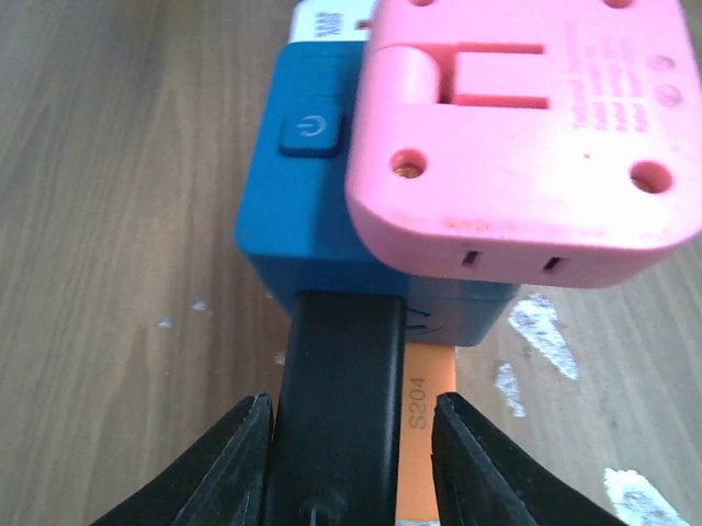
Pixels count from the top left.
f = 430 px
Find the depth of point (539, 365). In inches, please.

The camera sees point (539, 365) at a depth of 6.2 in.

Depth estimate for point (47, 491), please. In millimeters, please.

Point (47, 491) has a depth from the camera of 150 mm.

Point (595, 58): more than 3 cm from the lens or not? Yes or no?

Yes

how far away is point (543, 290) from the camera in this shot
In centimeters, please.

Point (543, 290) appears at a camera distance of 17.0 cm.

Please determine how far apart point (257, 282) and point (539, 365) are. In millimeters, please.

Straight-line distance, point (257, 282) to point (539, 365): 115 mm.

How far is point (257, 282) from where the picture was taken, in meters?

Point (257, 282) appears at a camera distance of 0.181 m.

